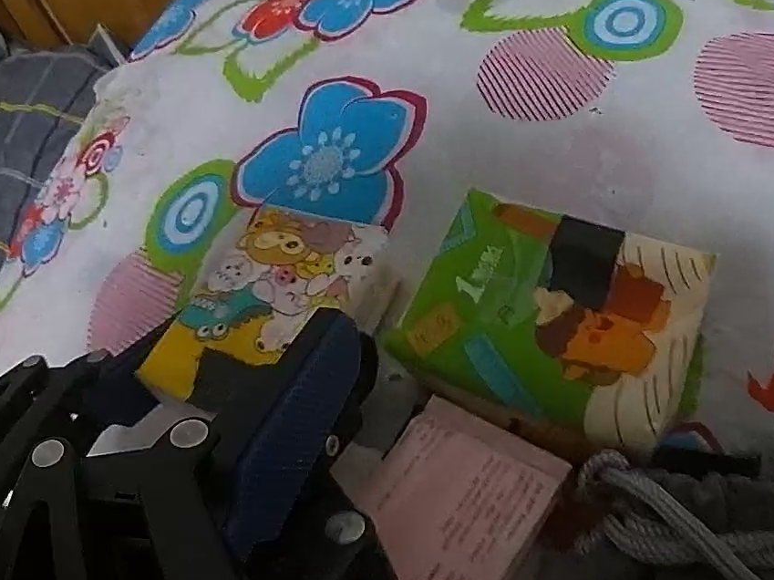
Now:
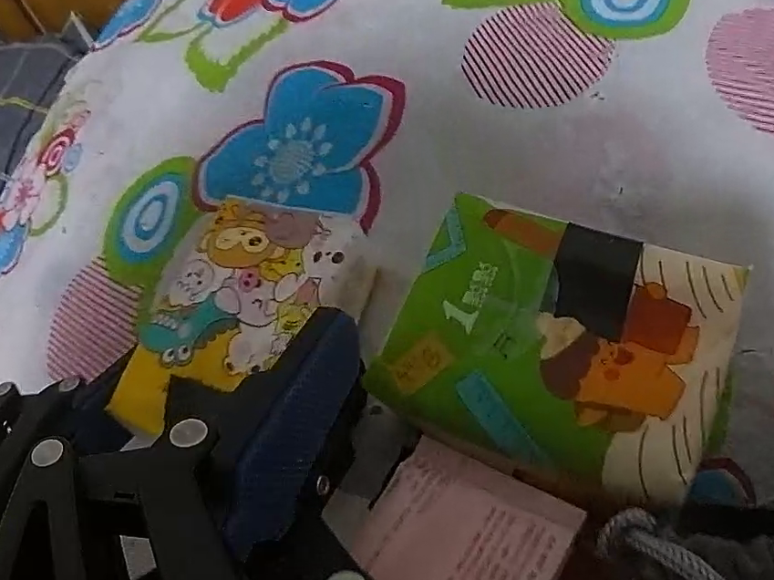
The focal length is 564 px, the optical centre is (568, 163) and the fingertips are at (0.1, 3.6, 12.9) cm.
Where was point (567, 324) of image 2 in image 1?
[559, 297]
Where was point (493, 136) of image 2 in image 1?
[503, 144]
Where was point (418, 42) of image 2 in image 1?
[438, 61]
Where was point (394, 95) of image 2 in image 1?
[416, 108]
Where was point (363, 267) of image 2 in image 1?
[388, 275]
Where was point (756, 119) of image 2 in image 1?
[735, 130]
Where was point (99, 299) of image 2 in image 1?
[140, 285]
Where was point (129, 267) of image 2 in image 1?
[170, 257]
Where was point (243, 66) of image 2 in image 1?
[278, 80]
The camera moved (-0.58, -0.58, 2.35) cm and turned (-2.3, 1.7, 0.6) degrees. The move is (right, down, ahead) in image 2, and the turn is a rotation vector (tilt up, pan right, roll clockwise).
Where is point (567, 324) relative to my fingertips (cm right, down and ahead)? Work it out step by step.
Same point in image 1: (559, 297)
Lens distortion: small
Without the rotation = (559, 297) rotated by (2.3, -1.7, -0.6) degrees = (544, 274)
Shift in y = 274 - 324 = -50 px
Pixels from centre = 274 - 163 = 111 px
Depth = (focal length * move down - pixels from centre * move ahead) / shift = (564 * (-0.58) - 111 * 2.35) / (-50) = (-327.12 - 260.85) / (-50) = -587.97 / (-50) = 11.8 cm
Right of the camera = (x - centre x) * depth / focal length = (567 - 568) * 11.8 / 564 = 0.0 cm
Down from the camera = (y - centre y) * depth / focal length = (324 - 163) * 11.8 / 564 = 3.4 cm
Offset = (right, down, depth) - fingertips = (0.0, 3.4, 11.8) - (0.1, 3.6, 12.9) = (-0.1, -0.2, -1.1) cm
Is that point where the fingertips would close? yes
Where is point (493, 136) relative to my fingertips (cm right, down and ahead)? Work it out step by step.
Same point in image 1: (503, 144)
Lens distortion: small
Without the rotation = (503, 144) rotated by (2.3, -1.7, -0.6) degrees = (486, 122)
Shift in y = 122 - 136 = -14 px
Pixels from centre = 122 - 163 = -41 px
Depth = (focal length * move down - pixels from centre * move ahead) / shift = (564 * (-0.58) - (-41) * 2.35) / (-14) = (-327.12 - (-96.35)) / (-14) = -230.77 / (-14) = 16.5 cm
Right of the camera = (x - centre x) * depth / focal length = (493 - 568) * 16.5 / 564 = -2.2 cm
Down from the camera = (y - centre y) * depth / focal length = (136 - 163) * 16.5 / 564 = -0.8 cm
Offset = (right, down, depth) - fingertips = (-2.2, -0.8, 16.5) - (0.1, 3.6, 12.9) = (-2.3, -4.4, 3.6) cm
Is that point where the fingertips would close? no
